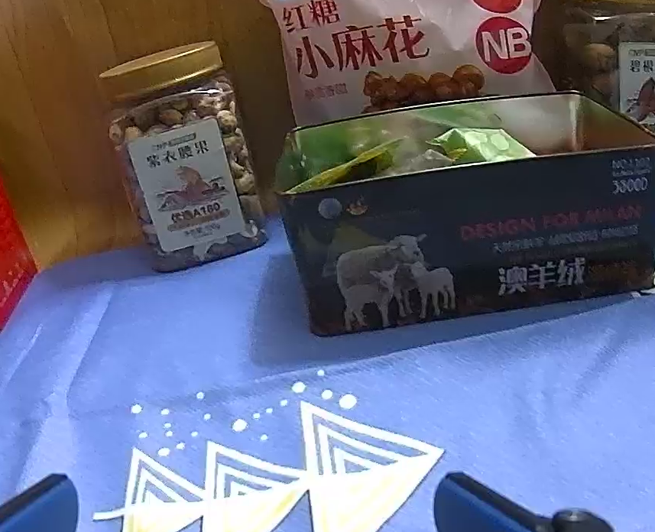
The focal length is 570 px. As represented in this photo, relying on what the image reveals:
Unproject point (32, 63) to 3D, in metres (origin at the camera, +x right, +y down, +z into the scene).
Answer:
(-0.243, -0.182, 0.418)

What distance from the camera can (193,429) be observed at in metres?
0.254

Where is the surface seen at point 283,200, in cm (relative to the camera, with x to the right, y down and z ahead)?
(-2.1, -3.2, 27.3)

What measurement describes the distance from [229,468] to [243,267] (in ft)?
0.608

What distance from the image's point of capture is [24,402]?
28.6cm

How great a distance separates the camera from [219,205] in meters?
0.403

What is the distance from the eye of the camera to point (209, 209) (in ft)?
1.320

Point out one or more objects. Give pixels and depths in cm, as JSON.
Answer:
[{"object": "dark tin box", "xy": [479, 250], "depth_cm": 28.1}, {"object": "gold lid", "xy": [160, 72], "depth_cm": 36.1}, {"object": "pink snack bag", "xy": [395, 21], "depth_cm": 37.7}, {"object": "blue cloth", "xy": [594, 449], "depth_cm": 20.6}]

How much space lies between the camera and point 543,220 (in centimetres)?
27.2

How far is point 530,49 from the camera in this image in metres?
0.378

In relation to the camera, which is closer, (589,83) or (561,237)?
(561,237)

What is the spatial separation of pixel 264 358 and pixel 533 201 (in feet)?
0.525

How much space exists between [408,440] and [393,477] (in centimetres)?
2.0

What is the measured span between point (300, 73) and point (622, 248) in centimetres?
25.8

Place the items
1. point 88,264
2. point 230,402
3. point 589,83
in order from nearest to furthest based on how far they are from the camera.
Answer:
point 230,402, point 589,83, point 88,264

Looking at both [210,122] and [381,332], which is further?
[210,122]

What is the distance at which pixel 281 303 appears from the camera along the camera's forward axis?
0.344 metres

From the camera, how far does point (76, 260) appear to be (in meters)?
0.460
